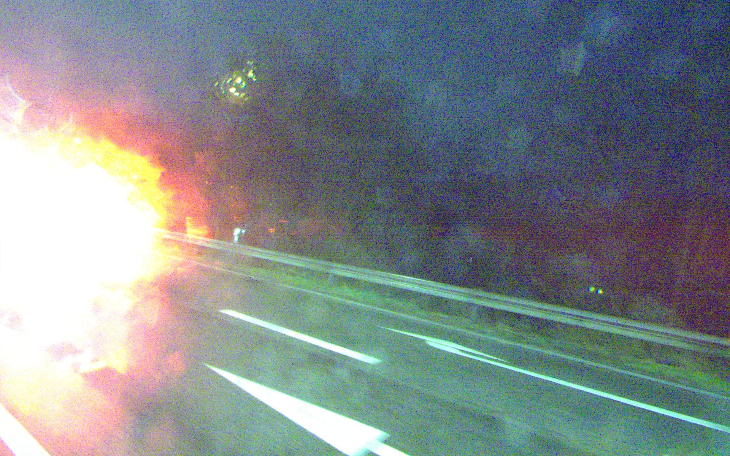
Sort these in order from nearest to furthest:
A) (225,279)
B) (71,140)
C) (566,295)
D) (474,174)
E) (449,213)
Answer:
(225,279) < (566,295) < (474,174) < (449,213) < (71,140)

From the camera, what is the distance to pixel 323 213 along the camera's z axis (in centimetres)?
1857

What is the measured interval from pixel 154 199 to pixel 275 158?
358 inches

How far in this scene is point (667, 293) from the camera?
12304 mm

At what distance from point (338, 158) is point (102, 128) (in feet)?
103

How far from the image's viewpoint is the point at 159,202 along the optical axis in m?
20.6

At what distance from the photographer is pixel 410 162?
613 inches

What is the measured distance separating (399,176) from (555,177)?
5.94 metres

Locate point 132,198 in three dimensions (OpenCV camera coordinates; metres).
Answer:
(-14.67, -2.41, 23.49)

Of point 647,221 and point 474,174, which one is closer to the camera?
point 647,221

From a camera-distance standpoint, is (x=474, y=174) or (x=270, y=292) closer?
(x=270, y=292)

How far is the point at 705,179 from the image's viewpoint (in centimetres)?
1155

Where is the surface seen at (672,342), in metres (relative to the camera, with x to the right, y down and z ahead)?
(5.16, 1.70, 6.33)

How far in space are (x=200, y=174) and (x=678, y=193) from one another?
70.6 feet

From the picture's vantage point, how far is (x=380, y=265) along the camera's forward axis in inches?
545

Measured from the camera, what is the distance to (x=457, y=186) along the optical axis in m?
27.4

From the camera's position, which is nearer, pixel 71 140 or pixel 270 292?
pixel 270 292

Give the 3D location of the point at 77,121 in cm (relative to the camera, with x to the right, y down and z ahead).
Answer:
(-2658, -1036, 3446)

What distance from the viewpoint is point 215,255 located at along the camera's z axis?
13907mm

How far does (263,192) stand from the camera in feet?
57.6

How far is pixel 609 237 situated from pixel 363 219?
914 centimetres

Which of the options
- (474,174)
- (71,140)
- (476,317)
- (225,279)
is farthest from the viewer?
(71,140)

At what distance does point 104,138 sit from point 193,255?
31561 millimetres
